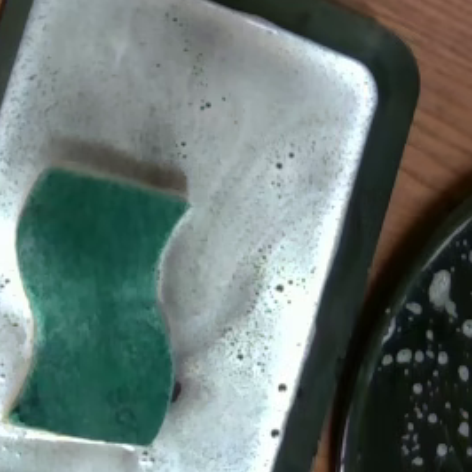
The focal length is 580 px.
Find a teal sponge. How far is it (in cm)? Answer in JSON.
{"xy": [98, 307], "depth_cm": 25.2}
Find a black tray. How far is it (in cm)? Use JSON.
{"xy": [460, 369], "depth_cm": 32.2}
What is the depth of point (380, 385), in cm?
31.0
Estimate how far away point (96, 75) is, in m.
0.27
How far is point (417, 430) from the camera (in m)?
0.32
